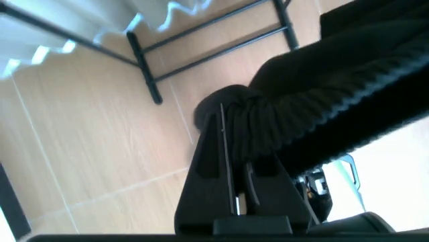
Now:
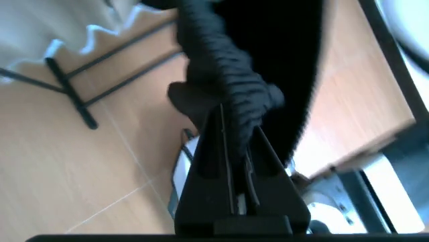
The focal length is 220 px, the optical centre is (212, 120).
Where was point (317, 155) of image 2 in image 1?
[386, 177]
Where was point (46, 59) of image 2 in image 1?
[127, 32]
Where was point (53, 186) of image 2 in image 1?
[119, 148]
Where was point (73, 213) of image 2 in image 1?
[131, 175]
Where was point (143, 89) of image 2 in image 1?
[210, 72]
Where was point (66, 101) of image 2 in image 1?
[139, 75]
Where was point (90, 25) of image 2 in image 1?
[171, 2]
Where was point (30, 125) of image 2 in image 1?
[107, 91]
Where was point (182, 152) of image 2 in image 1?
hidden
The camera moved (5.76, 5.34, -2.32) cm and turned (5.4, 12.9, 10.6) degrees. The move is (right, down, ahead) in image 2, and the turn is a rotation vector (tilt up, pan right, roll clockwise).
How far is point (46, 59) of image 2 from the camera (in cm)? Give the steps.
Match in image 1: (127, 32)
Lens distortion: small
Without the rotation = (127, 32) rotated by (-5.4, -12.9, -10.6) degrees = (52, 69)
Disparity in y = 69 - 59 = 10 px
Pixels from centre = 69 - 120 = -51 px
Depth = (focal length × move down - pixels from centre × move ahead) / disparity = (220 × 5.34 - (-51) × (-2.32)) / 10 = (1174.8 - 118.32) / 10 = 1056.48 / 10 = 105.6 cm
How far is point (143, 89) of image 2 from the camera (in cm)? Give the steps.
Match in image 1: (210, 72)
Lens distortion: small
Without the rotation = (210, 72) rotated by (-5.4, -12.9, -10.6) degrees = (153, 98)
Disparity in x = 153 - 143 = 10 px
Pixels from centre = 153 - 212 = -59 px
Depth = (focal length × move right - pixels from centre × move ahead) / disparity = (220 × 5.76 - (-59) × (-2.32)) / 10 = (1267.2 - 136.88) / 10 = 1130.32 / 10 = 113.0 cm
